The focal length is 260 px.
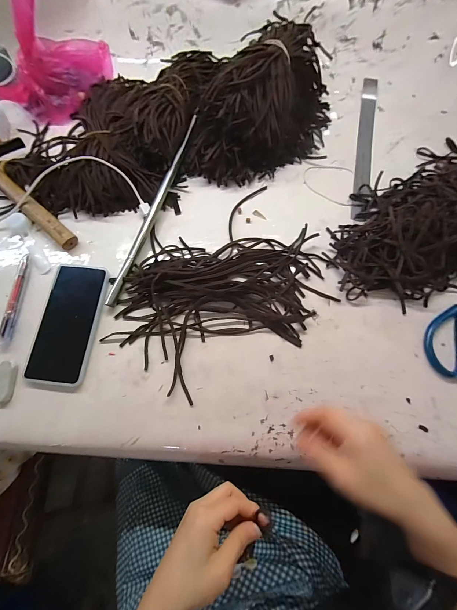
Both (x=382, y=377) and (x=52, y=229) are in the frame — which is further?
(x=52, y=229)

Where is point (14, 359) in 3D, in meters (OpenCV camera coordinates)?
(-0.282, 0.072, 0.325)

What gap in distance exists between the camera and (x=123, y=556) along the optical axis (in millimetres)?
381

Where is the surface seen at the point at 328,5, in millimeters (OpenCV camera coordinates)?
(174, -523, 482)

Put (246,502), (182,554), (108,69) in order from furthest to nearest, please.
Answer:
(108,69)
(246,502)
(182,554)

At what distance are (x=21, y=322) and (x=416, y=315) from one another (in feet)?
1.773

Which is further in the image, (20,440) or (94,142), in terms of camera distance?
(94,142)

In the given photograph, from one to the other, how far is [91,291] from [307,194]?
1.188 ft

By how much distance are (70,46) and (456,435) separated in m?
0.795

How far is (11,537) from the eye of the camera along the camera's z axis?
1.449ft

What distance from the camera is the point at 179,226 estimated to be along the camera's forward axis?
0.407 metres

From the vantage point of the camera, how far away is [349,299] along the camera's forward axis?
14.49 inches

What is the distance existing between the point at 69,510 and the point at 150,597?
668 millimetres

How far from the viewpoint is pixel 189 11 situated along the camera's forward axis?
1.601 feet

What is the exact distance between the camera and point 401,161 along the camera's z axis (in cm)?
45.6

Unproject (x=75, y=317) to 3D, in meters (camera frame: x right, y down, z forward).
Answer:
(-0.209, 0.017, 0.341)

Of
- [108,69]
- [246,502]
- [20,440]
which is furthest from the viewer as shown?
[108,69]

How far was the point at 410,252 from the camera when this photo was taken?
343 millimetres

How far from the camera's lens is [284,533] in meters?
0.330

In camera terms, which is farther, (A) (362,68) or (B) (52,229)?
(A) (362,68)

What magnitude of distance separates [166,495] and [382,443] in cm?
34.2

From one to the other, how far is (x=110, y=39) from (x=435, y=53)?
618mm

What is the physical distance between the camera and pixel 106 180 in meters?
0.389
